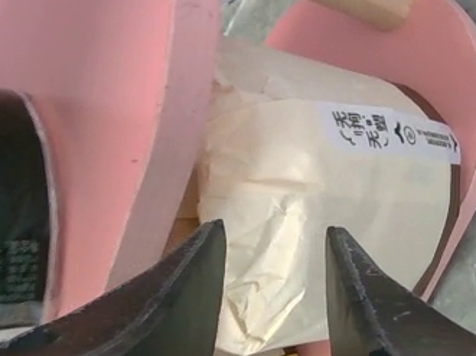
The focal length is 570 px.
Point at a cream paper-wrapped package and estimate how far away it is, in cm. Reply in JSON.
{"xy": [316, 144], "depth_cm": 19.1}
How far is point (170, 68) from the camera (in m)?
0.142
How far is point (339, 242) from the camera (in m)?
0.127
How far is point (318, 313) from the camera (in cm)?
20.5
